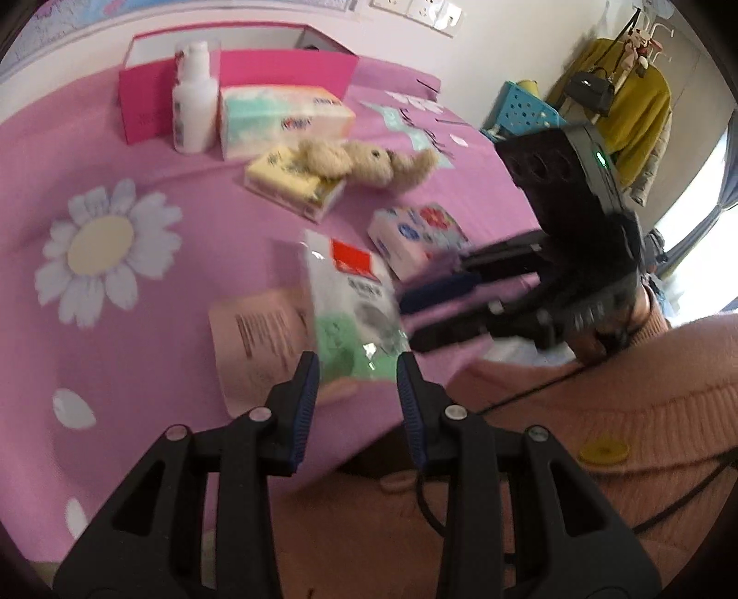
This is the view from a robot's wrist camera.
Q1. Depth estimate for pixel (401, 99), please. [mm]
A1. 470 mm

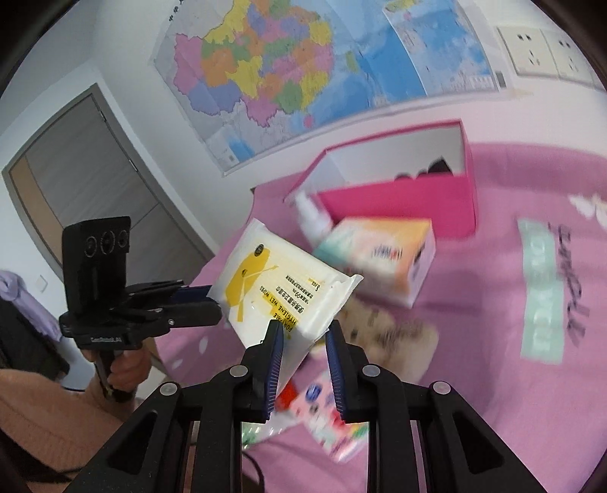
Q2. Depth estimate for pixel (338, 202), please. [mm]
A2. 305 mm

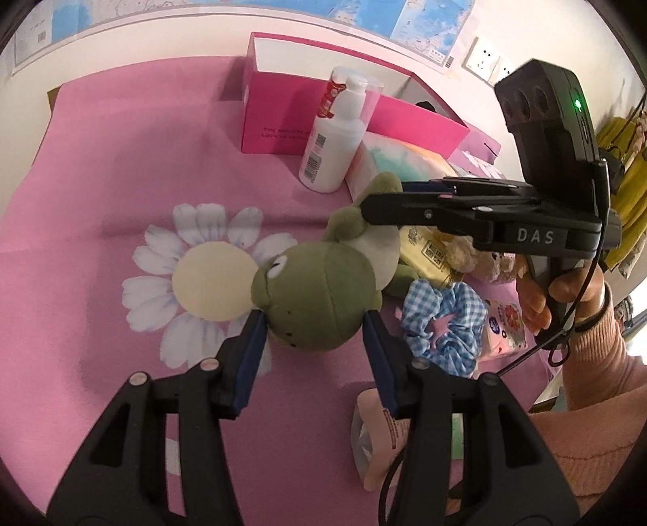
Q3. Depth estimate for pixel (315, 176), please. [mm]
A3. 218 mm

